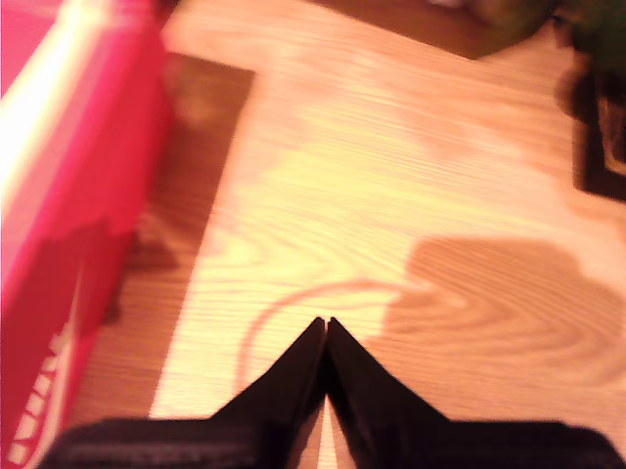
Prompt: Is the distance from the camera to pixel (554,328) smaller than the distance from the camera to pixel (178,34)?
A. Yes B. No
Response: A

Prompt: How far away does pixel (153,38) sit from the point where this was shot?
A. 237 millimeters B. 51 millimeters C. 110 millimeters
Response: A

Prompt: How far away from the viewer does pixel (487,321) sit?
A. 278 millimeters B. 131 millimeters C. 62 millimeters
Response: A

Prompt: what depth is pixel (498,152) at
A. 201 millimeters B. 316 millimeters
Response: B

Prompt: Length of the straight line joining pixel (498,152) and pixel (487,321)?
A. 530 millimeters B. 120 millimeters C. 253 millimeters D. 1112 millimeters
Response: B

